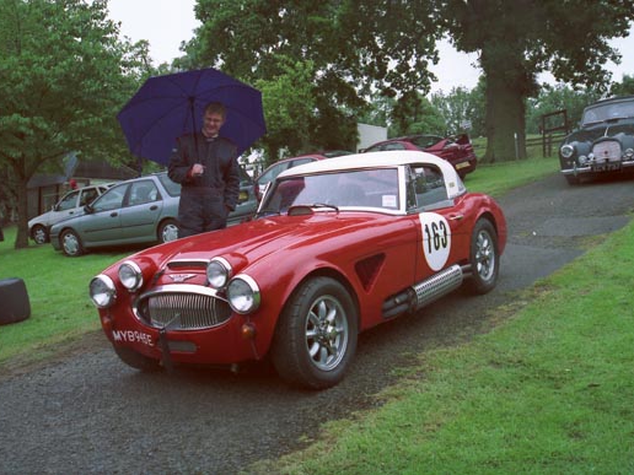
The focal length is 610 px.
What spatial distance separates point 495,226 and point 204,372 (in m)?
3.55

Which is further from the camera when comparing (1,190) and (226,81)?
(1,190)

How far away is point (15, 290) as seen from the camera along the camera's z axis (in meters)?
7.24

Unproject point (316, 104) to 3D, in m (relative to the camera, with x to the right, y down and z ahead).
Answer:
(-0.04, -7.70, 35.47)

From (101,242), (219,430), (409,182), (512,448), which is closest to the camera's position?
(512,448)

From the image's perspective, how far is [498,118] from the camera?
26.7m

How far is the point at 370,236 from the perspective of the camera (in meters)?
4.59

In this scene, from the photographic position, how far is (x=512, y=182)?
16783mm

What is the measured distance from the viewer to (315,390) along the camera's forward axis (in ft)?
13.4

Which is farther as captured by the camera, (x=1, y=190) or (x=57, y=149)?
(x=1, y=190)

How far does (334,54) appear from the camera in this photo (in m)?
29.4

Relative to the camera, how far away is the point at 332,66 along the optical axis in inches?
1329

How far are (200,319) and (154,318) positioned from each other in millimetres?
401

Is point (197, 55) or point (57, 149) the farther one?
point (197, 55)

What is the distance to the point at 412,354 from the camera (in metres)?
4.70

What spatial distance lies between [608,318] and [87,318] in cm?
556

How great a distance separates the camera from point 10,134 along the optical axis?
16154 millimetres

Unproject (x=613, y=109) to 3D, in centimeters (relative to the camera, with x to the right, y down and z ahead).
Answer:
(691, -298, 1427)

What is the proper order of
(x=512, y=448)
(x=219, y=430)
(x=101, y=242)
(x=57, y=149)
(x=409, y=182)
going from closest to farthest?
(x=512, y=448) → (x=219, y=430) → (x=409, y=182) → (x=101, y=242) → (x=57, y=149)

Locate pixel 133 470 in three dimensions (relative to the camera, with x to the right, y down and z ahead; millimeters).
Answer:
(-960, 1220, 3186)

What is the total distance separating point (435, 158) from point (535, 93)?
2323 centimetres

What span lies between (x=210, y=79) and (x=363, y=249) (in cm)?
243

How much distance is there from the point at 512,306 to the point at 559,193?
8420mm
